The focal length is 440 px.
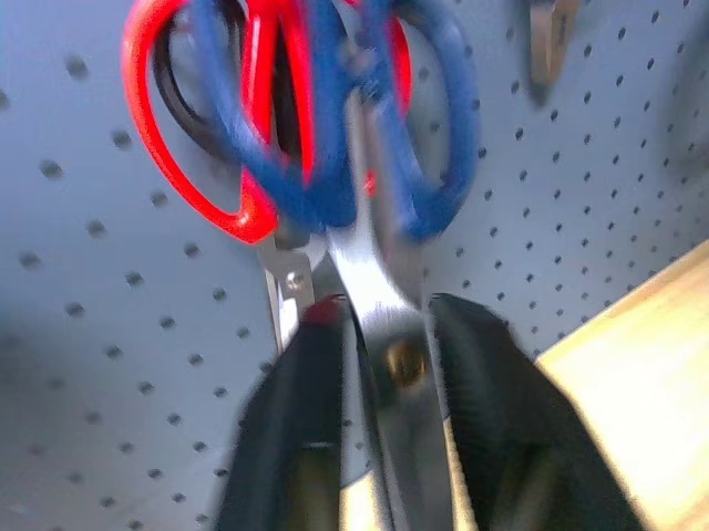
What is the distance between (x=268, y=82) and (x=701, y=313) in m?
0.32

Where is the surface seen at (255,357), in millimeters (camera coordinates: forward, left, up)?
(212, 48, -44)

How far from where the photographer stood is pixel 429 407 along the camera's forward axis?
0.317ft

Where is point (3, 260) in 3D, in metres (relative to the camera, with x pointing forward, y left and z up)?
(0.155, 0.126, 0.003)

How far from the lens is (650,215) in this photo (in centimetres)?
29.1

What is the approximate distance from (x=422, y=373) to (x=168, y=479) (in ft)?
0.64

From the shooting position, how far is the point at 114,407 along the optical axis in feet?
0.65

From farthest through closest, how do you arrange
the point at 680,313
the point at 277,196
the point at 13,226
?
1. the point at 680,313
2. the point at 13,226
3. the point at 277,196

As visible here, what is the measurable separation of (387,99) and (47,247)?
13.6 centimetres

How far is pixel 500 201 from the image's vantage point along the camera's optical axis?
0.23 metres

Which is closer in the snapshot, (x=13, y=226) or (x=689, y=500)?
(x=13, y=226)

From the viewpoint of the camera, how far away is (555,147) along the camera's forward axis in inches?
9.02

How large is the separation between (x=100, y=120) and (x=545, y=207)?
8.59 inches

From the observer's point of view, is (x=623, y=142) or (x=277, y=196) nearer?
(x=277, y=196)

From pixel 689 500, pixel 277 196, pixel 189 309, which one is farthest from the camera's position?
pixel 689 500

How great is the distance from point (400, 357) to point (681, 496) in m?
0.23

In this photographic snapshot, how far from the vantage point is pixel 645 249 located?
307 mm

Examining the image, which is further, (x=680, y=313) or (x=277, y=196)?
(x=680, y=313)

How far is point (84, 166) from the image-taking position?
0.15 m

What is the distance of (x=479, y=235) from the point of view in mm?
234

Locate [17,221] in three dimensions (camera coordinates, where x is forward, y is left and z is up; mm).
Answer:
(151, 118, 16)

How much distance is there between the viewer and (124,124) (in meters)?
0.15
